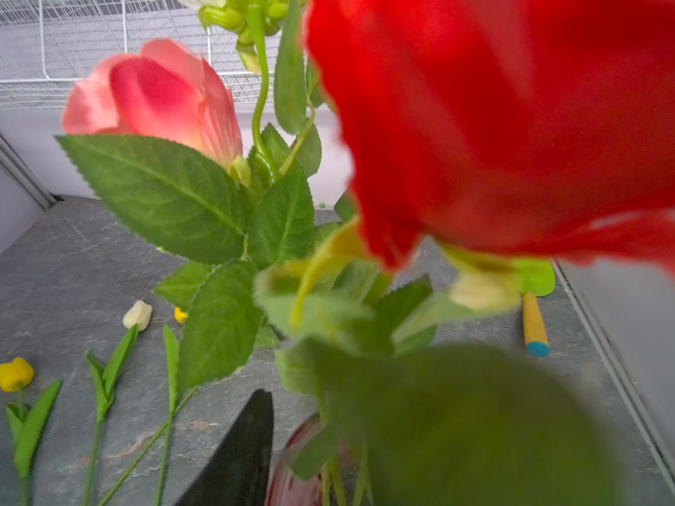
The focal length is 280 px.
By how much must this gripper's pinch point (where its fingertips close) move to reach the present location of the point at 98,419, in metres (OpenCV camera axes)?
(-0.310, 0.157, 0.259)

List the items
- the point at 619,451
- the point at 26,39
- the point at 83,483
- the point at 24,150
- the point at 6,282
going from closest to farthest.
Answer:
the point at 83,483, the point at 619,451, the point at 26,39, the point at 6,282, the point at 24,150

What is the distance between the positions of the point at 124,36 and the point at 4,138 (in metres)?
0.443

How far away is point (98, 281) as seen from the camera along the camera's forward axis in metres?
0.513

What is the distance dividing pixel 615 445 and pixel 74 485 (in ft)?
2.077

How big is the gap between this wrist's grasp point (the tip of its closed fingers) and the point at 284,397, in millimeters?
322

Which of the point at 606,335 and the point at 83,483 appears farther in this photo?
the point at 606,335

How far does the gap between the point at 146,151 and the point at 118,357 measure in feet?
1.445

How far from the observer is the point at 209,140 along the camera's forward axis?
10.8 cm

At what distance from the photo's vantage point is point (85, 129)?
8.7 cm

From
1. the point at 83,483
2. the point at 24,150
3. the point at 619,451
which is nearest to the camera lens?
the point at 83,483

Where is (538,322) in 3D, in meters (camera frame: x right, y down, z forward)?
(0.282, 0.091, 0.426)

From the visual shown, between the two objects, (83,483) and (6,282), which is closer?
(83,483)

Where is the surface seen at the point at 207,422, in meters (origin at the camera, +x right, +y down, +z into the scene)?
(-0.170, 0.206, 0.363)

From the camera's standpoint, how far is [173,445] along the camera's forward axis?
13.63 inches

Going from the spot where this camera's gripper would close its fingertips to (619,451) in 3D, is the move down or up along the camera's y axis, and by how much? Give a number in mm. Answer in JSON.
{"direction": "down", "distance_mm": 162}

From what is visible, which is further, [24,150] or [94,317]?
[24,150]

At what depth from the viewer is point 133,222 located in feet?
0.275

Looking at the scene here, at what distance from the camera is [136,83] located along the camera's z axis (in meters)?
0.088

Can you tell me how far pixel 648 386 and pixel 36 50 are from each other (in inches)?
40.69

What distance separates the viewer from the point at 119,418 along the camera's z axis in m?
0.365

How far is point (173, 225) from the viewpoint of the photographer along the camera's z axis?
0.297 ft

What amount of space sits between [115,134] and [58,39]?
600 millimetres

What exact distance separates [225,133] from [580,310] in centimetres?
56.2

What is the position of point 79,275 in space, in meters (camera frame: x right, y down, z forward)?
(-0.509, 0.041, 0.521)

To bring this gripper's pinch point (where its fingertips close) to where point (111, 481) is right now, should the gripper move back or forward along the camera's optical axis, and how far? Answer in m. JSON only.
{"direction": "forward", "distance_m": 0.227}

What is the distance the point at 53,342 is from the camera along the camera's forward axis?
43.4 centimetres
